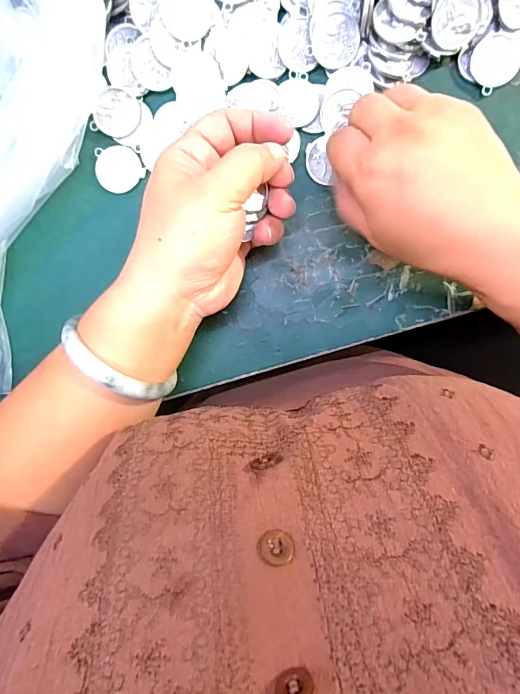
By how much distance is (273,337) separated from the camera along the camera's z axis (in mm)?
281

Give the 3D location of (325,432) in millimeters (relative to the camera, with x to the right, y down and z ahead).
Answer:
(31, 40, 199)

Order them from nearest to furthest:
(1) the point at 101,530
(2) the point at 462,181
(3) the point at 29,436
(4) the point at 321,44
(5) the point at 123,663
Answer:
(5) the point at 123,663
(1) the point at 101,530
(2) the point at 462,181
(3) the point at 29,436
(4) the point at 321,44

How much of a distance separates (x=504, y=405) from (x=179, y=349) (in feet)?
0.546

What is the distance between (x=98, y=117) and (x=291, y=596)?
0.288 meters

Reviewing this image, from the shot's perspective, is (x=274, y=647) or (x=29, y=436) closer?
(x=274, y=647)

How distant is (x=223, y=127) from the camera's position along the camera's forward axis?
0.750ft

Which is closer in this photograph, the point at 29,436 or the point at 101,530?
the point at 101,530

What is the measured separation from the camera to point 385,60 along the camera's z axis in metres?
0.258

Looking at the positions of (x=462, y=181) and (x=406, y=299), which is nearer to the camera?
(x=462, y=181)

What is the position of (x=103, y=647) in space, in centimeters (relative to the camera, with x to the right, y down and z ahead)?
(-5.2, 10.0, 14.1)

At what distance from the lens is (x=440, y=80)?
0.270 metres

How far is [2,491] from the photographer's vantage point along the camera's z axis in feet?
0.738

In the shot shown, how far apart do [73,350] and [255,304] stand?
0.115 metres

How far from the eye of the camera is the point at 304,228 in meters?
0.277

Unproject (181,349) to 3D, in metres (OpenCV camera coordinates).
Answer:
(-0.045, 0.001, 0.244)

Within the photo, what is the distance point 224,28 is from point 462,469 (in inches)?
10.98

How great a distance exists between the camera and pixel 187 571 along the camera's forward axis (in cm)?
15.7

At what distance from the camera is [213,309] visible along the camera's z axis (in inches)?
9.18

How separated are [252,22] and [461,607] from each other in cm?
31.6

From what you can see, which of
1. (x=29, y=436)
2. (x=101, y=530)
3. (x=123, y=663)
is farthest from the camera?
(x=29, y=436)

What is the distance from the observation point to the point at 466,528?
0.158 metres

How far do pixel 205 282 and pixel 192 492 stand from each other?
0.330ft
